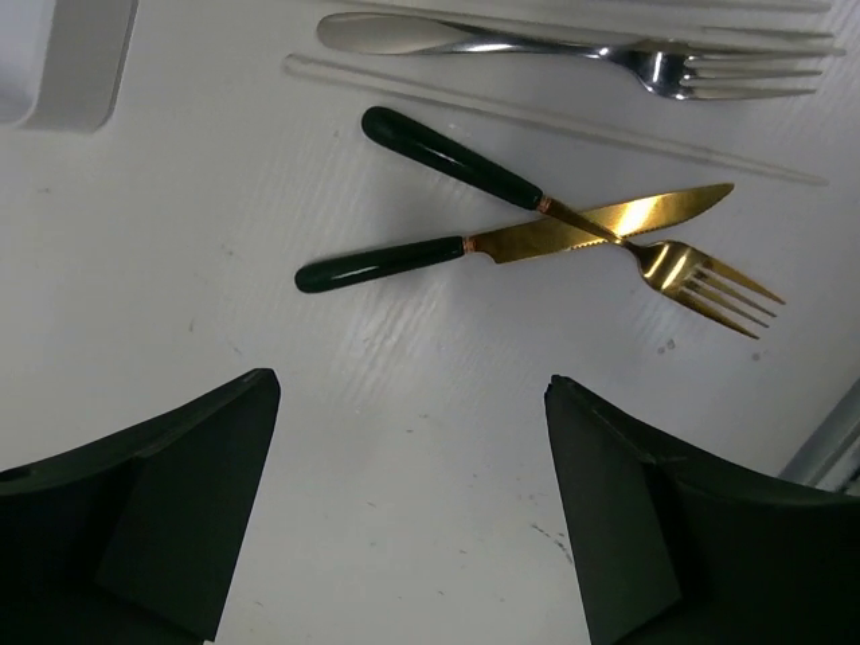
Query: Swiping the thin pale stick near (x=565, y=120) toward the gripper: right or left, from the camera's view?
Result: left
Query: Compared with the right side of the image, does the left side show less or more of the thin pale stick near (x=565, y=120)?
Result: less
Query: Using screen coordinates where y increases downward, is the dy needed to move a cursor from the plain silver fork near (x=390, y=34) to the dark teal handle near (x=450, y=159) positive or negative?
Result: positive
